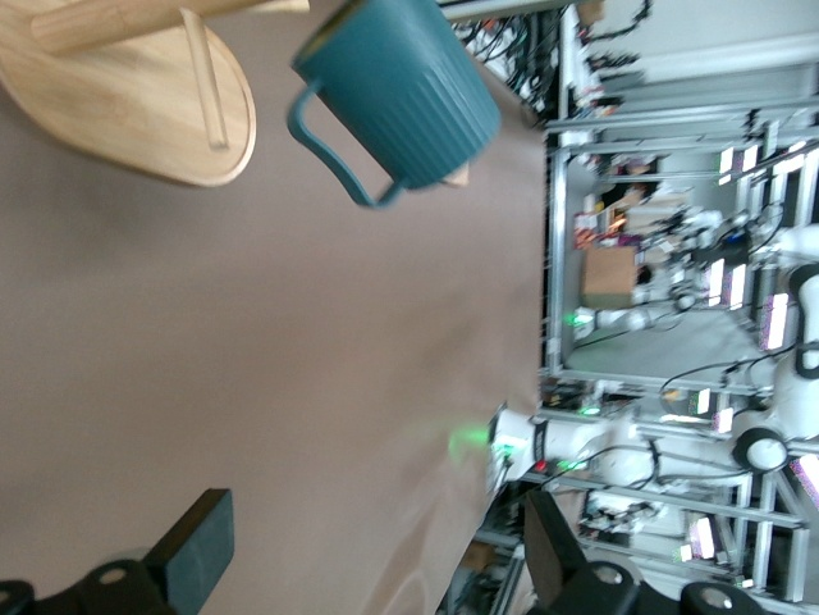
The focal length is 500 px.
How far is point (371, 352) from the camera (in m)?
0.76
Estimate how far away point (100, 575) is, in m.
0.10
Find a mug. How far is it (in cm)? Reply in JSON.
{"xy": [388, 64], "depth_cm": 24.1}
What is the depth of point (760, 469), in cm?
114.7
